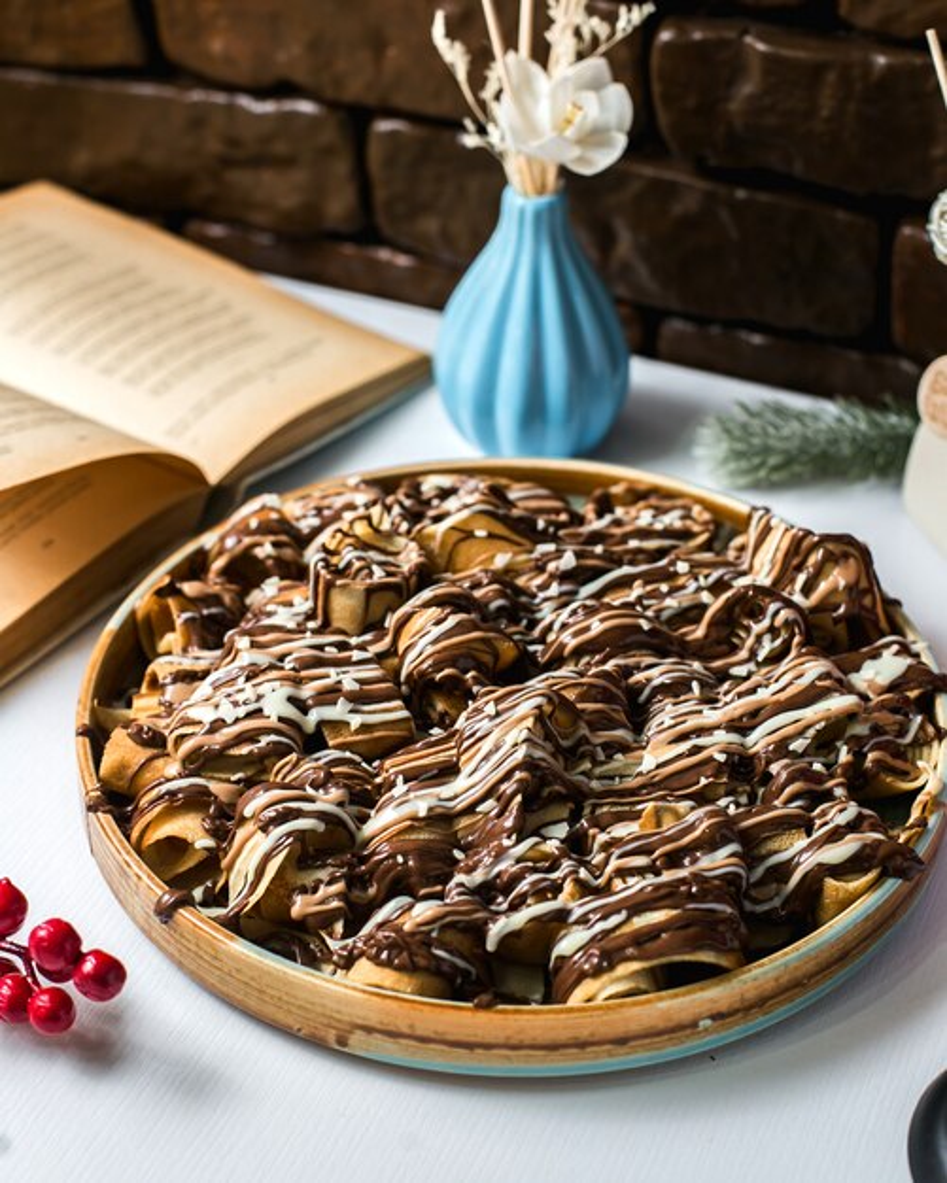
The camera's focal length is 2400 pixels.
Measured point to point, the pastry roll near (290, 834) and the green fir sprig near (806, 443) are 32.2 centimeters apart.
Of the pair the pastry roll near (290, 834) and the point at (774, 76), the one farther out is the point at (774, 76).
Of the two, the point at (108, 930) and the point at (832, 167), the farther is the point at (832, 167).
